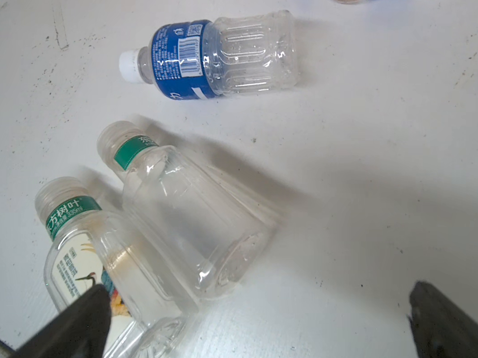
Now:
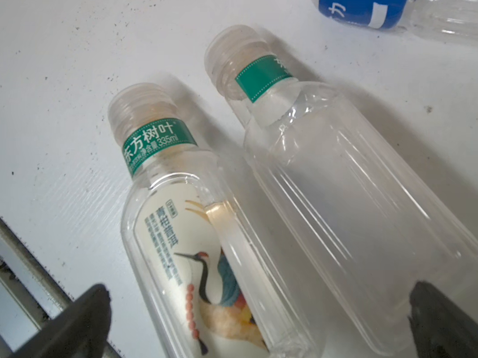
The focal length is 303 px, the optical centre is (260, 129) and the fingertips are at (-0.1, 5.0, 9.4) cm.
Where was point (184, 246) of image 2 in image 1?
[81, 273]
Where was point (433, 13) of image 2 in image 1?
[227, 84]
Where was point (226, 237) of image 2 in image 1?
[107, 258]
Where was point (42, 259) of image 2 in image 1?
[2, 336]
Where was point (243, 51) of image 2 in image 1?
[121, 138]
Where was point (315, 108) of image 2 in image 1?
[160, 163]
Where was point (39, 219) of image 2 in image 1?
out of view
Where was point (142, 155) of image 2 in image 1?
[57, 227]
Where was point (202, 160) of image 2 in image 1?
[96, 217]
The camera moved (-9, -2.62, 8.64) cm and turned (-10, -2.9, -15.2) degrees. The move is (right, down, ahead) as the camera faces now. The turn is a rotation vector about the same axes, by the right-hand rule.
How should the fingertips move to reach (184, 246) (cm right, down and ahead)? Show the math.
Same point in image 1: (81, 273)
Lens distortion: small
With the camera's turn undone = (81, 273) rotated by (10, 2.9, 15.2) degrees = (87, 165)
Shift in x = 87 - 184 = -97 px
Pixels from centre = 87 - 260 = -173 px
Depth = (focal length · move right - pixels from centre · move ahead) / shift = (303 · (-9) - (-173) · 8.64) / (-97) = (-2727 - (-1494.72)) / (-97) = -1232.28 / (-97) = 12.7 cm
Right of the camera ≈ -3.3 cm
Down from the camera ≈ 4.7 cm
Offset = (right, down, depth) - fingertips = (-3.3, 4.7, 12.7) - (-0.1, 5.0, 9.4) = (-3.2, -0.3, 3.3) cm
Between the fingers? no
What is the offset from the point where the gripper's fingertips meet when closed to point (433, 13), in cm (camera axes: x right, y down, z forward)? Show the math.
Same point in image 1: (227, 84)
Lens distortion: small
With the camera's turn undone = (227, 84) rotated by (10, 2.9, 15.2) degrees = (262, 23)
Shift in x = 262 - 433 = -171 px
Pixels from centre = 262 - 260 = 2 px
Depth = (focal length · move right - pixels from centre · move ahead) / shift = (303 · (-9) - 2 · 8.64) / (-171) = (-2727 - 17.28) / (-171) = -2744.28 / (-171) = 16.0 cm
Right of the camera ≈ 9.1 cm
Down from the camera ≈ -5.8 cm
Offset = (right, down, depth) - fingertips = (9.1, -5.8, 16.0) - (-0.1, 5.0, 9.4) = (9.2, -10.8, 6.6) cm
Between the fingers? no
